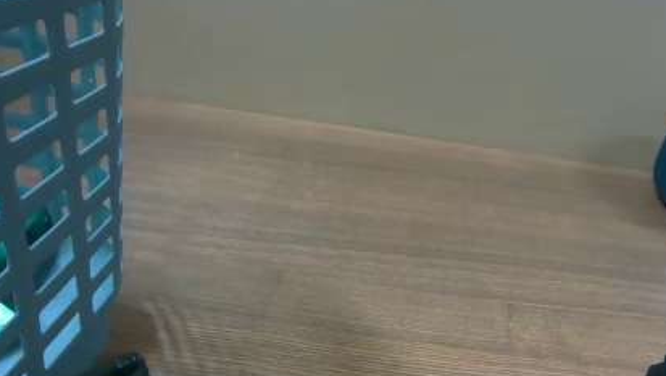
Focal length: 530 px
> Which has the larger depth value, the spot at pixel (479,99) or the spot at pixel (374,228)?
spot at pixel (479,99)
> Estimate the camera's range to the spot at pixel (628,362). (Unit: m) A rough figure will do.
0.32
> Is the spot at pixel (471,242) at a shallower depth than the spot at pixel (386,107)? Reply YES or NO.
YES.
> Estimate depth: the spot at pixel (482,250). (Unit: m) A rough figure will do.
0.42
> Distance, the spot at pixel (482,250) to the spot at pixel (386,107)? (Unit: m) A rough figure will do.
0.24
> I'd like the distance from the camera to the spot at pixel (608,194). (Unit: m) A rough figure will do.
0.53
